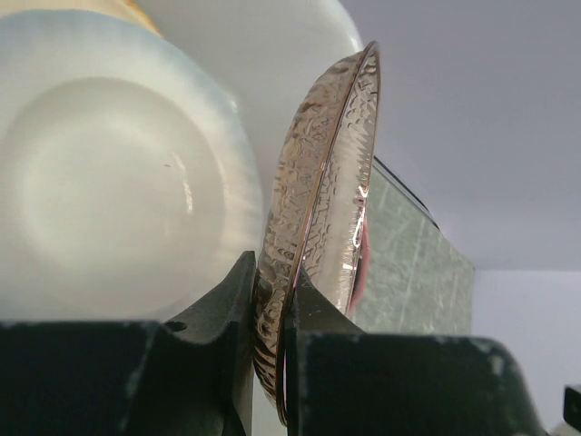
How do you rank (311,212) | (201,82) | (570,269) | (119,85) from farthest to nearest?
(570,269) → (201,82) → (119,85) → (311,212)

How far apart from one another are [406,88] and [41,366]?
1.391 ft

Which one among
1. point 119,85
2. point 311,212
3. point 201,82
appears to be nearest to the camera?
point 311,212

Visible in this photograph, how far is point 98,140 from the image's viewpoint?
0.190m

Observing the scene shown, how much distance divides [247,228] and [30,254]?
0.400ft

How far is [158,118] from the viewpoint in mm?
209

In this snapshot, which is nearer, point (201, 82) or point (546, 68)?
point (201, 82)

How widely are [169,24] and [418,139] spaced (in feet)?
1.125

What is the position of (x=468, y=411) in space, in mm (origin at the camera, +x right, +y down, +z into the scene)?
(15, 16, 29)

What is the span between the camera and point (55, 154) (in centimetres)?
17.4

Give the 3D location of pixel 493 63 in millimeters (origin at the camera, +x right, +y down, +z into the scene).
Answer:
(193, -149, 333)

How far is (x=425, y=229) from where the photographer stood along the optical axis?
0.680 metres

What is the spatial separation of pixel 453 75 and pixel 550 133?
0.149 metres

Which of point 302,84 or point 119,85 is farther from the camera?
point 302,84

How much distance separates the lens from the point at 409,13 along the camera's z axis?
304mm

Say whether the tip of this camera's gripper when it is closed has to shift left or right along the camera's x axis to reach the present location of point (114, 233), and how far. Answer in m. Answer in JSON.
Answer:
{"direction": "left", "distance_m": 0.092}

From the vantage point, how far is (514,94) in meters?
0.363

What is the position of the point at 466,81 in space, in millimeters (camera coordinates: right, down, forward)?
(181, -143, 361)

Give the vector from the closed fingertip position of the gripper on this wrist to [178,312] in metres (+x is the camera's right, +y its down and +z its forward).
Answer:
(-0.057, 0.034, 0.052)

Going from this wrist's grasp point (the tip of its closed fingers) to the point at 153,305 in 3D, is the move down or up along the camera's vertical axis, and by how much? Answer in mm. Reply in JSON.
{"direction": "down", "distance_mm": 30}

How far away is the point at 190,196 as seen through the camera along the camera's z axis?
227 mm

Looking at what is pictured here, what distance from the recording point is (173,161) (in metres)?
0.222

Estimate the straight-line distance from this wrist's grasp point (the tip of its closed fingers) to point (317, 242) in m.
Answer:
0.038

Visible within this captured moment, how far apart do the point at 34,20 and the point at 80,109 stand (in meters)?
0.040

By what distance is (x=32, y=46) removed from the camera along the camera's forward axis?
147mm

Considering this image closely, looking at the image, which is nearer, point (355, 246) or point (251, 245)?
point (355, 246)

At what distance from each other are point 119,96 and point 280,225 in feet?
0.453
